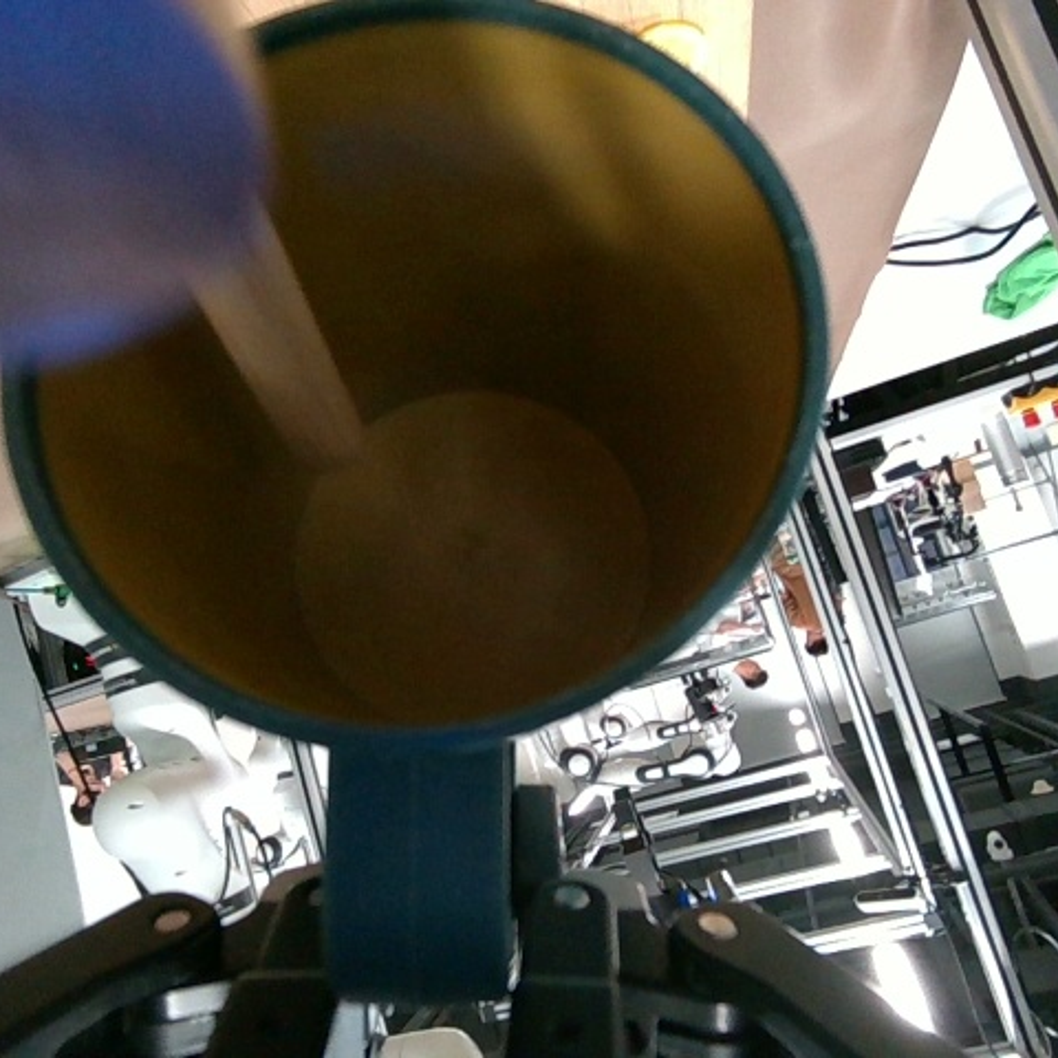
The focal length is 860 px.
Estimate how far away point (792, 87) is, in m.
0.546
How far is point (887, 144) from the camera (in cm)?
66.2
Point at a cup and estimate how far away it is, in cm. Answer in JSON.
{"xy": [549, 252], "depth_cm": 12.2}
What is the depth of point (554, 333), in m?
0.139
